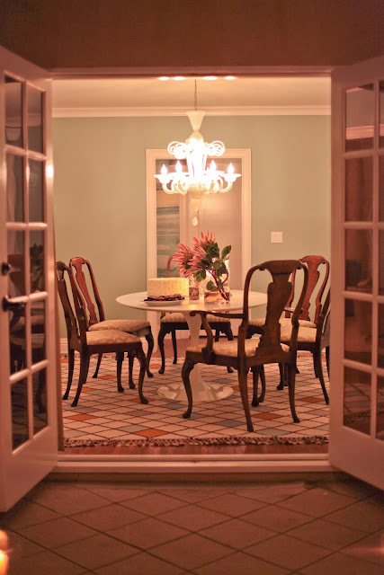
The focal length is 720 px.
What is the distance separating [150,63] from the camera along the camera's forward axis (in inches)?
135

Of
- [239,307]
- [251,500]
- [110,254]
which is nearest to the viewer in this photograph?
[251,500]

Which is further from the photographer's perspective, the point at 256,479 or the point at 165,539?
the point at 256,479

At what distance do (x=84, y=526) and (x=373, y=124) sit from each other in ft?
6.95

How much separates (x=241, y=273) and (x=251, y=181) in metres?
0.98

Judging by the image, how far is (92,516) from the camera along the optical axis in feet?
10.00

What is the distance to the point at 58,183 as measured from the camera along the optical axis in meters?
7.41

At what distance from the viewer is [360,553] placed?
2641 mm

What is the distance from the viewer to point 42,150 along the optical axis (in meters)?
3.42

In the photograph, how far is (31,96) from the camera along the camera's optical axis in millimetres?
3289

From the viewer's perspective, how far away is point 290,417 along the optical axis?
4.67 m

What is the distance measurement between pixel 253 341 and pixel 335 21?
2231mm

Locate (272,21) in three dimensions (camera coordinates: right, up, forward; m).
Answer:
(0.33, 1.10, 2.96)

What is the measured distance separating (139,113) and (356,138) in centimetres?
441

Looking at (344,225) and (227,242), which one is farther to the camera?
(227,242)

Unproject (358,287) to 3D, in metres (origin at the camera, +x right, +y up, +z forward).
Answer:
(0.77, 0.00, 3.32)

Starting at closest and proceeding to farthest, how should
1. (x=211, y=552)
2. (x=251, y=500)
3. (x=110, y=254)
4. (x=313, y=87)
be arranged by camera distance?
(x=211, y=552)
(x=251, y=500)
(x=313, y=87)
(x=110, y=254)

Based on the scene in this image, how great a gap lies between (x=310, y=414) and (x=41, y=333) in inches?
81.8

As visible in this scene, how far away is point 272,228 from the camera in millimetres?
7555

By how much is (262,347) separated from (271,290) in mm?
382

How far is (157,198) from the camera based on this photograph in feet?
25.3

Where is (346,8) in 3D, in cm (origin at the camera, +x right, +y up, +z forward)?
(62, 112, 287)

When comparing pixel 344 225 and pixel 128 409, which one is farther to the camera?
pixel 128 409
